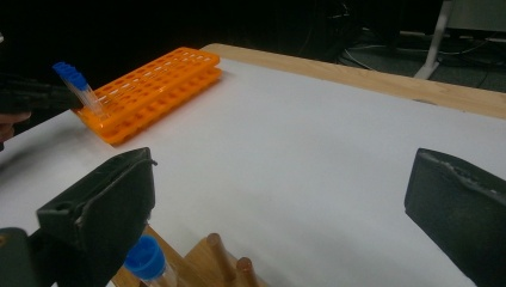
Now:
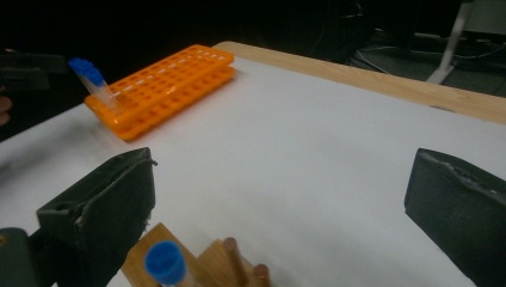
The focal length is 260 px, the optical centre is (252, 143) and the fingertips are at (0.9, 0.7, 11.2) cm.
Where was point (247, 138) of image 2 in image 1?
[235, 137]
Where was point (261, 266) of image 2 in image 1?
[245, 258]
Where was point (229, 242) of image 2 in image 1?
[213, 237]
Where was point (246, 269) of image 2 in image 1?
[232, 265]
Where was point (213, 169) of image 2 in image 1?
[200, 169]
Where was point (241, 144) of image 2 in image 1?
[229, 143]
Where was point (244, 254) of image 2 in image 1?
[230, 249]
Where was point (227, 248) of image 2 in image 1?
[211, 243]
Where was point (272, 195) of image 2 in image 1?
[260, 192]
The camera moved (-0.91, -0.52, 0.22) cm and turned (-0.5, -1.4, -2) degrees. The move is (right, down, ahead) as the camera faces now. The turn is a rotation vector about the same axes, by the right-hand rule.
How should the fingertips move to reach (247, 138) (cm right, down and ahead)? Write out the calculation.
Same point in image 1: (235, 137)
Lens distortion: small
With the camera's turn undone = (235, 137) rotated by (0.5, 1.4, 2) degrees = (242, 134)
Disparity in x = 242 − 247 = -5 px, too small to triangulate
Estimated depth ≈ 36.6 cm
Right of the camera = (x − centre x) × depth / focal length = (247 − 252) × 36.6 / 260 = -0.7 cm
Down from the camera = (y − centre y) × depth / focal length = (138 − 143) × 36.6 / 260 = -0.7 cm
Offset = (right, down, depth) − fingertips = (-0.7, -0.7, 36.6) − (0.9, 0.7, 11.2) = (-1.6, -1.4, 25.4) cm
Between the fingers? no
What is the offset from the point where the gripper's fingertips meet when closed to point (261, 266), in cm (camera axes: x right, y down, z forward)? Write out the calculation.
Same point in image 1: (245, 258)
Lens distortion: small
With the camera's turn undone = (245, 258) rotated by (0.5, 1.4, 2) degrees = (247, 255)
Disparity in x = 247 − 261 = -14 px
Pixels from centre = 247 − 252 = -5 px
Depth = (focal length × move right − pixels from centre × move ahead) / disparity = (260 × (-0.91) − (-5) × 0.22) / (-14) = (-236.6 − (-1.1)) / (-14) = -235.5 / (-14) = 16.8 cm
Right of the camera = (x − centre x) × depth / focal length = (261 − 252) × 16.8 / 260 = 0.6 cm
Down from the camera = (y − centre y) × depth / focal length = (266 − 143) × 16.8 / 260 = 7.9 cm
Offset = (right, down, depth) − fingertips = (0.6, 7.9, 16.8) − (0.9, 0.7, 11.2) = (-0.3, 7.2, 5.6) cm
Between the fingers? no
